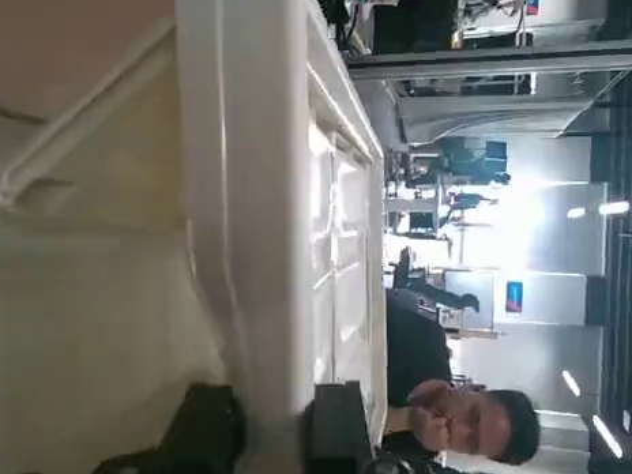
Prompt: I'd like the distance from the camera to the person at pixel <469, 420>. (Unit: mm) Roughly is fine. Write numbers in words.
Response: One thousand three hundred fifty-five millimetres.

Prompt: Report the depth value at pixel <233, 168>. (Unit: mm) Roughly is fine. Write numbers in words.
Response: One hundred eleven millimetres.

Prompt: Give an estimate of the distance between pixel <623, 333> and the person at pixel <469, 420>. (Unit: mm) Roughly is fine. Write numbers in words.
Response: Five thousand seven hundred thirty-three millimetres.

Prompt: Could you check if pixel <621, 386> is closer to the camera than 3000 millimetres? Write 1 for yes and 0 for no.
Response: 0

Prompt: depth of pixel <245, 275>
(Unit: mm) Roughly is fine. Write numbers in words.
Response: One hundred sixteen millimetres.

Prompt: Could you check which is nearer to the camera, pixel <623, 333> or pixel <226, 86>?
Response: Pixel <226, 86>.

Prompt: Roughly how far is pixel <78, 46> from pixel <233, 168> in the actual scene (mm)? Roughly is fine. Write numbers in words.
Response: Three hundred twelve millimetres.

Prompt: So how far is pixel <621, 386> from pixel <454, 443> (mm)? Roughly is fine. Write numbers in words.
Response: Five thousand eight hundred thirty-one millimetres.

